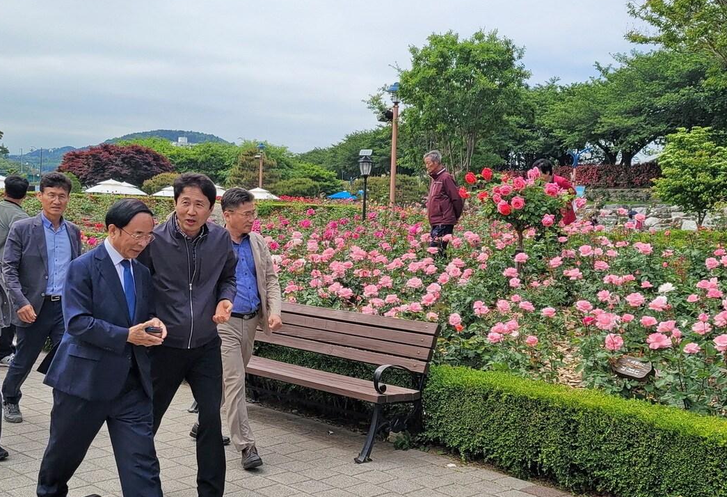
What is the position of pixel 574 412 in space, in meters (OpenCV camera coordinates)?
(1.18, 0.92, 4.80)

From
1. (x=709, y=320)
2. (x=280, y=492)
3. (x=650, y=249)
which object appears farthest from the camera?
(x=650, y=249)

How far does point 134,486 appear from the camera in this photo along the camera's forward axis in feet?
11.1

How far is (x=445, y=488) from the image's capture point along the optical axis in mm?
4880

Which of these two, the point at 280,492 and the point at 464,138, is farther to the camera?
the point at 464,138

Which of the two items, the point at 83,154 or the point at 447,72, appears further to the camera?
the point at 83,154

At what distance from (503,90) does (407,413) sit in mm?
36049

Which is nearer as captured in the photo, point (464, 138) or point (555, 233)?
point (555, 233)

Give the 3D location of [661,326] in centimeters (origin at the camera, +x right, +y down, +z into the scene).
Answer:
(174, 46, 504)

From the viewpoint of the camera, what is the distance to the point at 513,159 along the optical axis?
53.2m

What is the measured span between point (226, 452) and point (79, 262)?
2.48 m

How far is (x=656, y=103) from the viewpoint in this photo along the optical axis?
3778cm

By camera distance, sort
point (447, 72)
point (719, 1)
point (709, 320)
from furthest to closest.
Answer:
point (447, 72) → point (719, 1) → point (709, 320)

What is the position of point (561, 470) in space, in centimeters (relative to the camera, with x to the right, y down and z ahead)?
(112, 126, 485)

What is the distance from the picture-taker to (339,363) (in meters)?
6.54

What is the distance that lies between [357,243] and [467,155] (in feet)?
108

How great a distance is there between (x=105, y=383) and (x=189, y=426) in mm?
2871

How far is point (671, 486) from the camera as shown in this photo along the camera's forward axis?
14.2ft

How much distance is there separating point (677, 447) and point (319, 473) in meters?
2.03

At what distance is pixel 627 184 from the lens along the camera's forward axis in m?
40.1

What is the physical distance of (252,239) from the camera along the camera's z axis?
5153 mm

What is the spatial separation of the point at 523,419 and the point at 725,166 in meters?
15.6

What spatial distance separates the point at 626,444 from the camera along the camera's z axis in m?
4.54
